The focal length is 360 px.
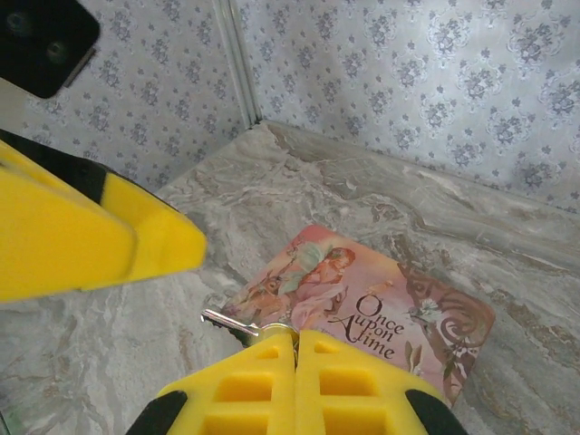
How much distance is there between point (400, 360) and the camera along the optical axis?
13.18 inches

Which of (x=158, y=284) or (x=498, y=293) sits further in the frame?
(x=158, y=284)

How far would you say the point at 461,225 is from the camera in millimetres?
556

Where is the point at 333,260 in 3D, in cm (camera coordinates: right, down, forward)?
(5.2, 5.2, 43.3)

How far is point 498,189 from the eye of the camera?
1.988 feet

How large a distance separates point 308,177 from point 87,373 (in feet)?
1.587

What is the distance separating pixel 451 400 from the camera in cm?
30.3

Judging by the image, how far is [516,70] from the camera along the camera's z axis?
499mm

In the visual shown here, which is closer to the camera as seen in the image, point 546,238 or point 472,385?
point 472,385

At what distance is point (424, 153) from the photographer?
26.75 inches

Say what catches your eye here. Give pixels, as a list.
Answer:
- small silvery metal key (227, 321)

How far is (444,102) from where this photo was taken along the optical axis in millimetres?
597

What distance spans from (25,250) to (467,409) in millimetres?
428

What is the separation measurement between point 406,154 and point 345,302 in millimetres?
424

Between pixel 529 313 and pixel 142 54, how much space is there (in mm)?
783

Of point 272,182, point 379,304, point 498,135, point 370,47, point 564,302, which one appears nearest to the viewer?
point 379,304

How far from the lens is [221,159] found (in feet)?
2.648

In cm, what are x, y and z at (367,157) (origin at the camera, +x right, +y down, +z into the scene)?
(15.6, -12.4, 72.5)
